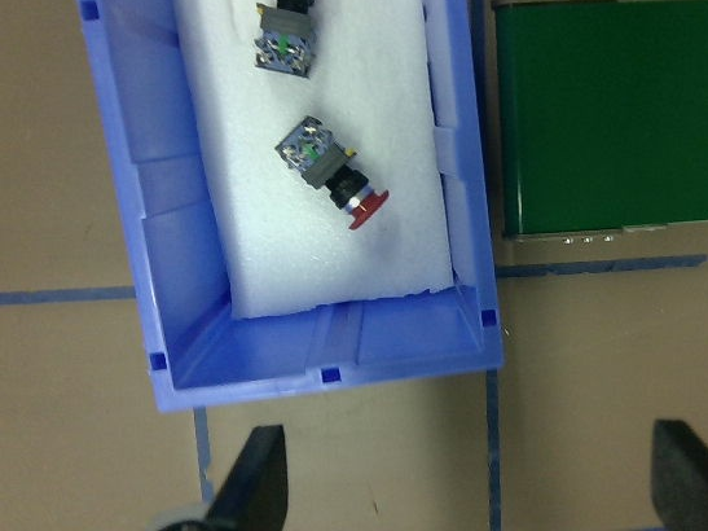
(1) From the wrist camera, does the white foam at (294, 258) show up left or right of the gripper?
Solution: left
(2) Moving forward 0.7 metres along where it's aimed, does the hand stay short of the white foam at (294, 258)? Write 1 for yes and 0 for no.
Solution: 0
